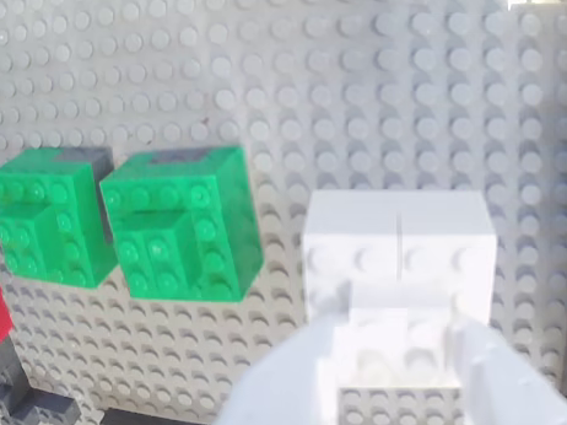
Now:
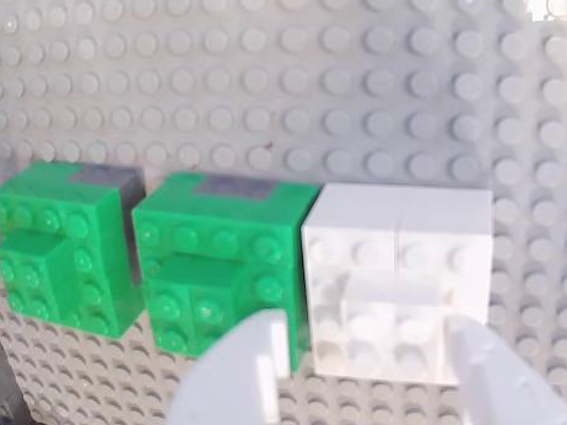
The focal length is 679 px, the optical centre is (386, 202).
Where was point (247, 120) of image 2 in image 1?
[188, 102]
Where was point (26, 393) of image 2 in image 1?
[24, 361]
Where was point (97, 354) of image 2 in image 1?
[82, 314]
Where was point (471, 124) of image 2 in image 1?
[362, 91]
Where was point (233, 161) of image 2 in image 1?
[179, 135]
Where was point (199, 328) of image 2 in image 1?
[155, 267]
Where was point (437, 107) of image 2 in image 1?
[333, 79]
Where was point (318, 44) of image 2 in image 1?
[238, 37]
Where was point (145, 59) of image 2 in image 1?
[108, 59]
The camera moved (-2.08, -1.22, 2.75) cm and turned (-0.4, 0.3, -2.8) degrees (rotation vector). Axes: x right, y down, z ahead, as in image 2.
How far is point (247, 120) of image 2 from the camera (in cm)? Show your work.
Same point in image 1: (188, 102)
Lens distortion: too large to triangulate
Estimated depth ≈ 13.1 cm
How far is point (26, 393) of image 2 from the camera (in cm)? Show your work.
Same point in image 1: (24, 361)
Lens distortion: too large to triangulate
Estimated depth ≈ 18.4 cm
